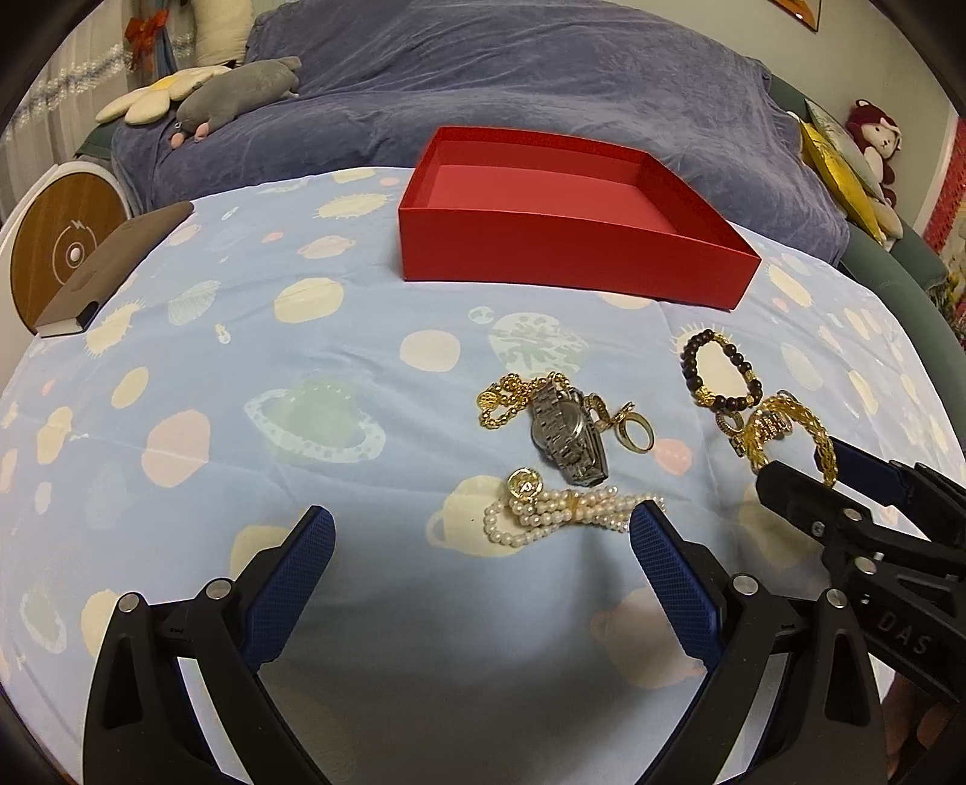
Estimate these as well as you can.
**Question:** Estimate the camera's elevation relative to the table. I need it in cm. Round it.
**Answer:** 14

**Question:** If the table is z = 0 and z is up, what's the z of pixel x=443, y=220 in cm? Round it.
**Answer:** 4

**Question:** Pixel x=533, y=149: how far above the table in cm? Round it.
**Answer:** 3

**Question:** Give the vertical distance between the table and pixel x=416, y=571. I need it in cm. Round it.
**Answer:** 0

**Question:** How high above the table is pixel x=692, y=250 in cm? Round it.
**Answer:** 4

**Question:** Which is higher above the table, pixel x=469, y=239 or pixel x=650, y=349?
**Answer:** pixel x=469, y=239

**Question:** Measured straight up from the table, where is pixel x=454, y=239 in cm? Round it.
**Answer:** 3

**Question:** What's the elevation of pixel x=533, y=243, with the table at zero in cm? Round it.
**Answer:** 3

